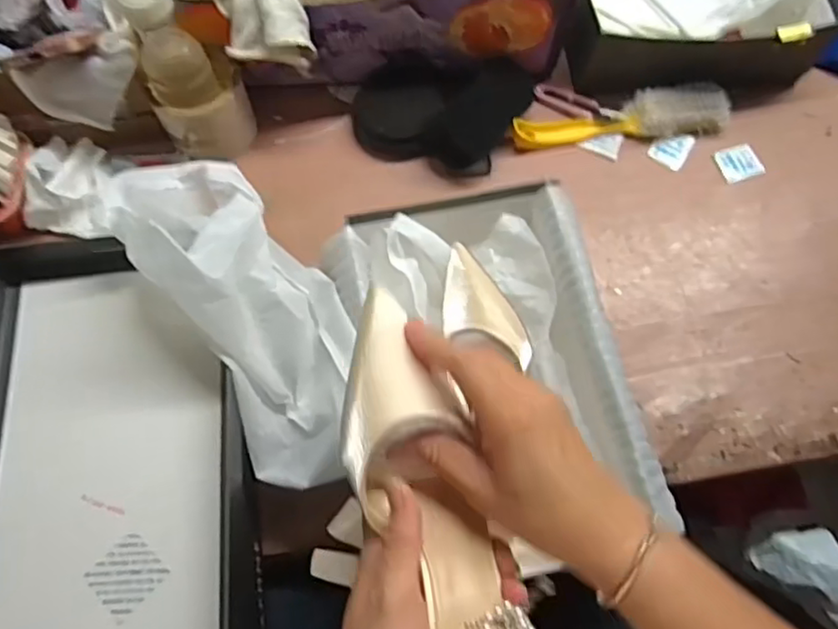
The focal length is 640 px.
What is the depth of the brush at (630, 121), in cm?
67.3
